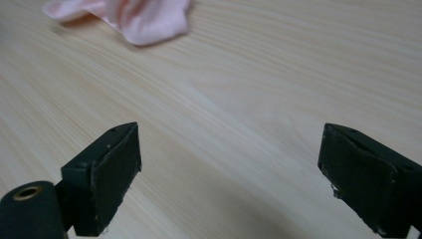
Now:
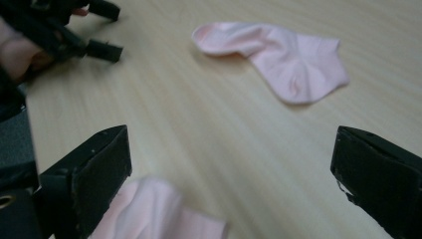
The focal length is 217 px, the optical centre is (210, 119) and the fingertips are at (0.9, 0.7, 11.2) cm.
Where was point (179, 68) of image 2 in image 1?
[40, 42]
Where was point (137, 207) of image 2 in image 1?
out of view
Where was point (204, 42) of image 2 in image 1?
[58, 12]
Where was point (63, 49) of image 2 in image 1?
out of view
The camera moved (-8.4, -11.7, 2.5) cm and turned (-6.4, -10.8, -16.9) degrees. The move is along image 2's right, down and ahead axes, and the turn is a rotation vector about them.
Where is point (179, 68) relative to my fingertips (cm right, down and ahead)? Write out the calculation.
Same point in image 1: (40, 42)
Lens distortion: small
With the camera's turn undone = (40, 42) rotated by (6.4, 10.8, 16.9) degrees = (121, -15)
Disparity in y = -15 − 68 = -83 px
Pixels from centre = -15 − 119 = -134 px
Depth = (focal length × move down − pixels from centre × move ahead) ÷ disparity = (217 × (-11.7) − (-134) × 2.5) ÷ (-83) = (-2538.9 − (-335)) ÷ (-83) = -2203.9 ÷ (-83) = 26.6 cm
Right of the camera = (x − centre x) × depth ÷ focal length = (179 − 210) × 26.6 ÷ 217 = -3.8 cm
Down from the camera = (y − centre y) × depth ÷ focal length = (68 − 119) × 26.6 ÷ 217 = -6.3 cm
From the fingertips = (right, down, depth) − fingertips = (-3.8, -6.3, 26.6) − (0.9, 0.7, 11.2) = (-4.7, -7.0, 15.4) cm
Would the fingertips close on that exact spot? no
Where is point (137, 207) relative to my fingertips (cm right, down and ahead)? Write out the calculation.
Same point in image 1: out of view, so can't triangulate
Depth by eye ≈ 16.1 cm
Right of the camera = (x − centre x) × depth ÷ focal length = (137 − 210) × 16.1 ÷ 217 = -5.4 cm
Down from the camera = (y − centre y) × depth ÷ focal length = (207 − 119) × 16.1 ÷ 217 = 6.5 cm
From the fingertips = (right, down, depth) − fingertips = (-5.4, 6.5, 16.1) − (0.9, 0.7, 11.2) = (-6.3, 5.8, 4.9) cm
Would the fingertips close on that exact spot? no
